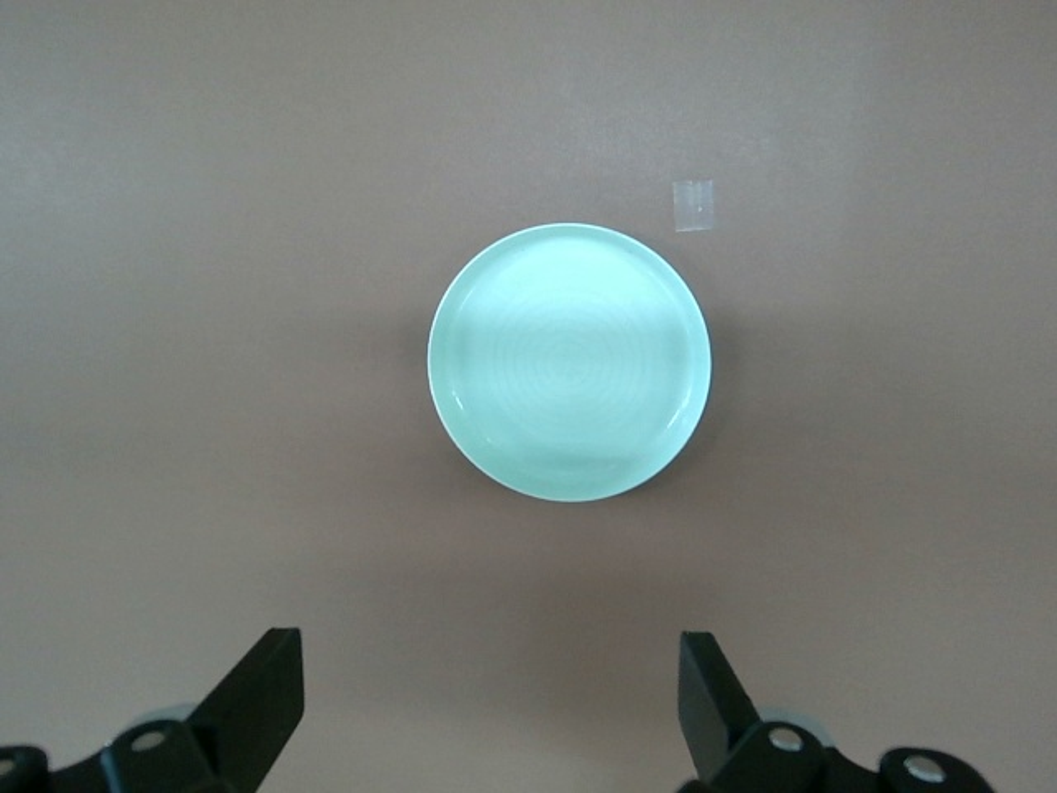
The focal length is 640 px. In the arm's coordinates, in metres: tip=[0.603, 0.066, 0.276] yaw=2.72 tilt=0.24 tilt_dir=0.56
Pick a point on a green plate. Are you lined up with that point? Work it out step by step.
Green plate: pixel (570, 364)
Spot straight below the gripper: (573, 376)
Error right in the image ≈ -0.003 m
Error up in the image ≈ 0.009 m
Image right, in the arm's axes = (cos(yaw), sin(yaw)) = (cos(2.72), sin(2.72)) = (-0.912, 0.409)
Image up, in the arm's axes = (-sin(yaw), cos(yaw)) = (-0.409, -0.912)
Move = error right · image right + error up · image up = -0.003 · (-0.912, 0.409) + 0.009 · (-0.409, -0.912) = (-0.001, -0.009) m
Goal = tip + move = (0.603, 0.066) + (-0.001, -0.009) = (0.602, 0.057) m
Length of the move = √((-0.001)² + (-0.009)²) = 0.009 m
Lined up (within 0.02 m)? 0.009 < 0.02, so yes
